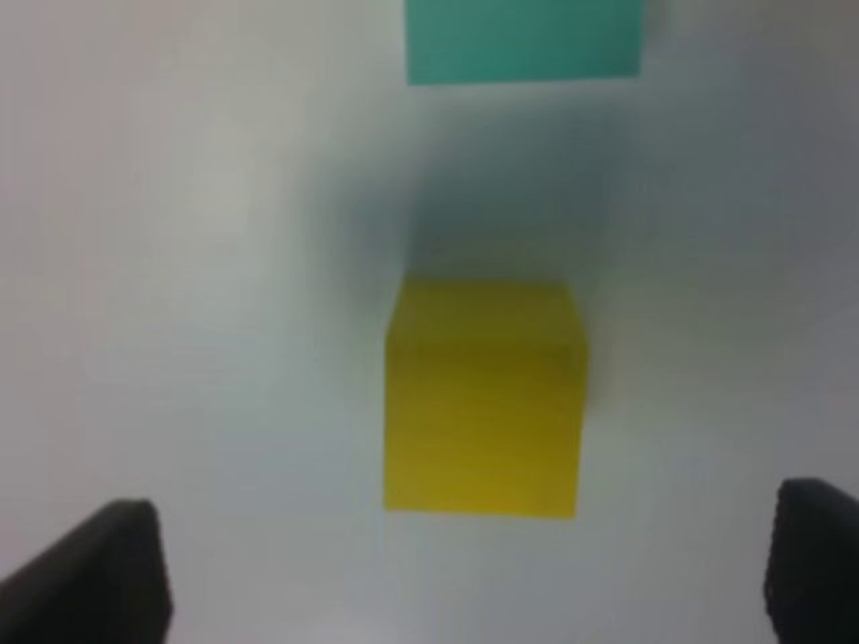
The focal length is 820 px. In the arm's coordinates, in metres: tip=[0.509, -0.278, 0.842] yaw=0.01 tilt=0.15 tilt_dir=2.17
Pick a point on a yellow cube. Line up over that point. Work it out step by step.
Yellow cube: pixel (485, 396)
Spot straight below the gripper: (457, 413)
Gap right in the image ~ 0.005 m
Gap up in the image ~ 0.004 m
Image right, in the arm's axes = (cos(yaw), sin(yaw)) = (cos(0.01), sin(0.01)) = (1.000, 0.010)
Image up, in the arm's axes = (-sin(yaw), cos(yaw)) = (-0.010, 1.000)
Move = gap right * image right + gap up * image up = 0.005 * (1.000, 0.010) + 0.004 * (-0.010, 1.000) = (0.005, 0.004) m
Target = tip + move = (0.509, -0.278) + (0.005, 0.004) = (0.514, -0.274) m
Length of the move = sqrt(0.005**2 + 0.004**2) = 0.006 m
Lined up before the move (within 0.02 m)? 0.006 < 0.02, so yes
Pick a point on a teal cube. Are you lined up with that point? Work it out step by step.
Teal cube: pixel (524, 38)
Spot straight below the gripper: (457, 413)
Gap right in the image ~ 0.010 m
Gap up in the image ~ 0.071 m
Image right, in the arm's axes = (cos(yaw), sin(yaw)) = (cos(0.01), sin(0.01)) = (1.000, 0.010)
Image up, in the arm's axes = (-sin(yaw), cos(yaw)) = (-0.010, 1.000)
Move = gap right * image right + gap up * image up = 0.010 * (1.000, 0.010) + 0.071 * (-0.010, 1.000) = (0.009, 0.071) m
Target = tip + move = (0.509, -0.278) + (0.009, 0.071) = (0.518, -0.207) m
Length of the move = sqrt(0.009**2 + 0.071**2) = 0.072 m
Lined up (within 0.02 m)? 0.072 >= 0.02, so no
